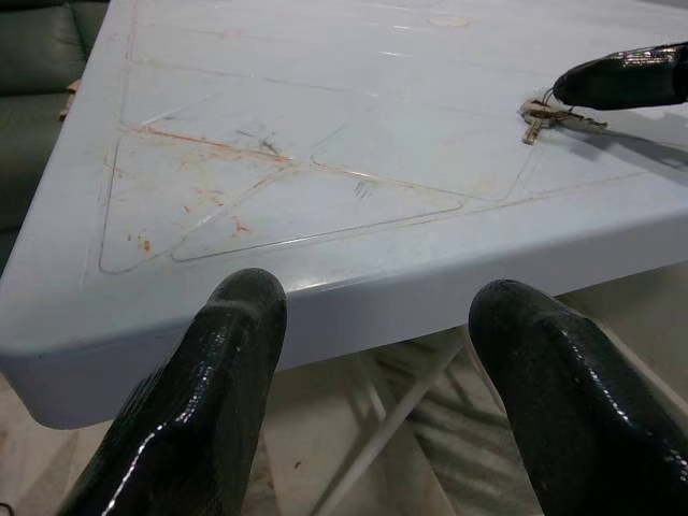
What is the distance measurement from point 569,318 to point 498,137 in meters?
0.220

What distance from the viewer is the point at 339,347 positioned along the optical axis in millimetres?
188

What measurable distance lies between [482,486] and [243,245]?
32.63 inches

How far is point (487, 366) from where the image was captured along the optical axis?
0.098 metres

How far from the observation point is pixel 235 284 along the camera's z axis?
9.6 cm

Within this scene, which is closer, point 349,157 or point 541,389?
point 541,389

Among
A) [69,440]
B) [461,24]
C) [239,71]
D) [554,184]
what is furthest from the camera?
[69,440]

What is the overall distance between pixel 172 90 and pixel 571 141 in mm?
278

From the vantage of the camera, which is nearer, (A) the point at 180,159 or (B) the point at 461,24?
(A) the point at 180,159

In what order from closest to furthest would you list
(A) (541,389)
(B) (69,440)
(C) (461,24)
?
(A) (541,389)
(C) (461,24)
(B) (69,440)

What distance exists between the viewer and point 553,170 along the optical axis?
0.789ft

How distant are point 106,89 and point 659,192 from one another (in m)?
0.367

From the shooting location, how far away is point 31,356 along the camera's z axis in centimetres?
14.6

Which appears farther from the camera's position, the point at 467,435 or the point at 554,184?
the point at 467,435

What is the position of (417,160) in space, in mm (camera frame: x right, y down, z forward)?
(39, -54, 247)

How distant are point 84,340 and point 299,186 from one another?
11.8 cm

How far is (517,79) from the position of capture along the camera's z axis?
35.3cm

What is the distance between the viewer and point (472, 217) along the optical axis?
20.6 cm

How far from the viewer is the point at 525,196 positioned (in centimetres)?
22.1

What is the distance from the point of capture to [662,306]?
2.608ft

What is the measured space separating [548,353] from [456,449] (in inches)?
35.19

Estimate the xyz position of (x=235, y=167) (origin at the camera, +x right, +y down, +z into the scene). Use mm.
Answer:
(-60, -48, 237)

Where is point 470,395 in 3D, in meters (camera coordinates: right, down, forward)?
(0.263, 0.299, 0.943)
